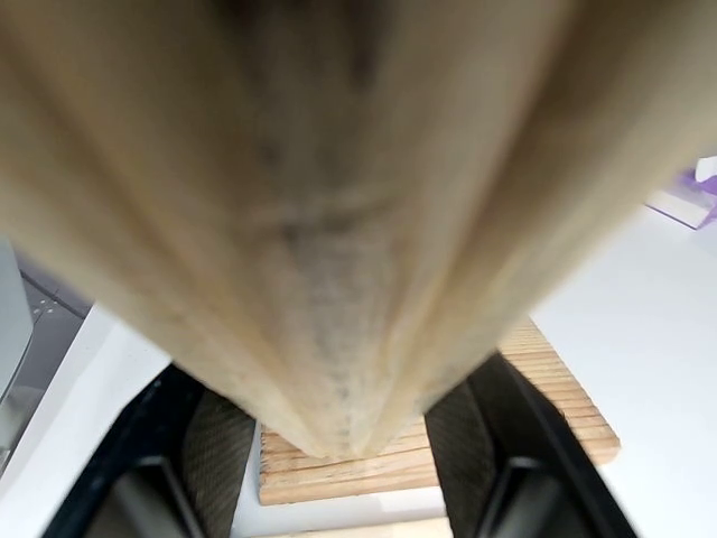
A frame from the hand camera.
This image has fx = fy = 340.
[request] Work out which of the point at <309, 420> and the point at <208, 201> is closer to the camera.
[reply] the point at <208, 201>
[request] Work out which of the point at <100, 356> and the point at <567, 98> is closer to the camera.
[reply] the point at <567, 98>
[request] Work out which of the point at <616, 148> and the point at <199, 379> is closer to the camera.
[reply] the point at <616, 148>
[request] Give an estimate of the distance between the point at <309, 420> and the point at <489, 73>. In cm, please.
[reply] 6.4 cm
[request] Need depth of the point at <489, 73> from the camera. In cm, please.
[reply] 3.7 cm
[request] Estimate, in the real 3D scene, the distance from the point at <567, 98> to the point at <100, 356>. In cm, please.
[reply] 29.3 cm
